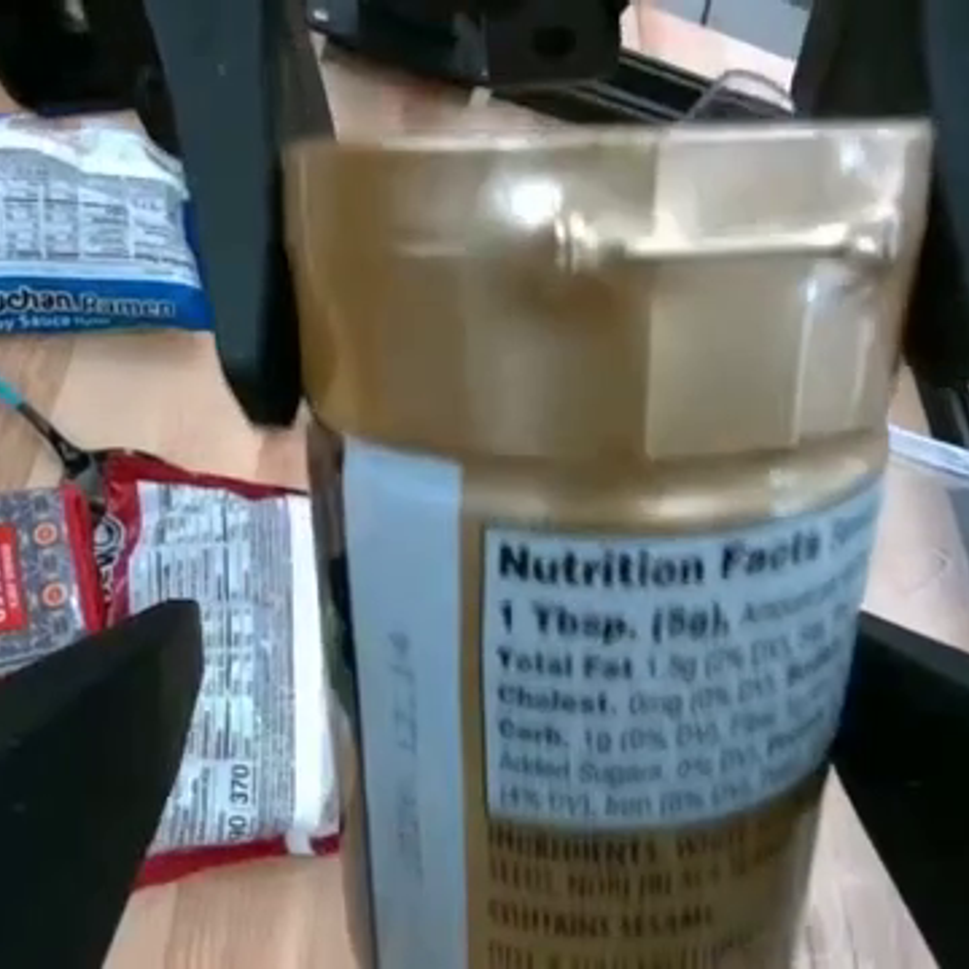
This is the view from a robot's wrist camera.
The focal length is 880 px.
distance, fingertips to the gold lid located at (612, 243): 0.061 meters
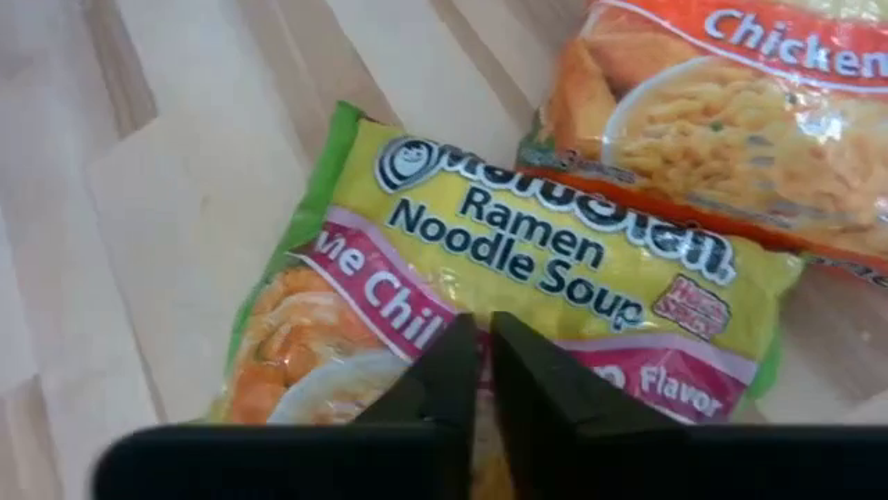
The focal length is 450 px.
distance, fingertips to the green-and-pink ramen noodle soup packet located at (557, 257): 0.025 meters
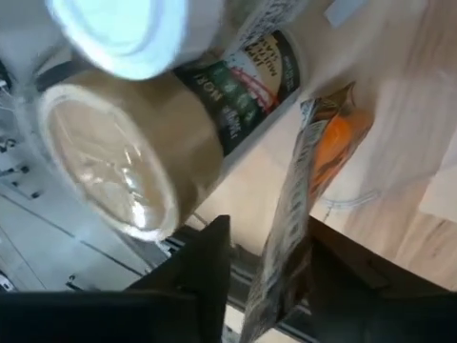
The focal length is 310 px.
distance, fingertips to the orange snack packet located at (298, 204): 0.037 meters
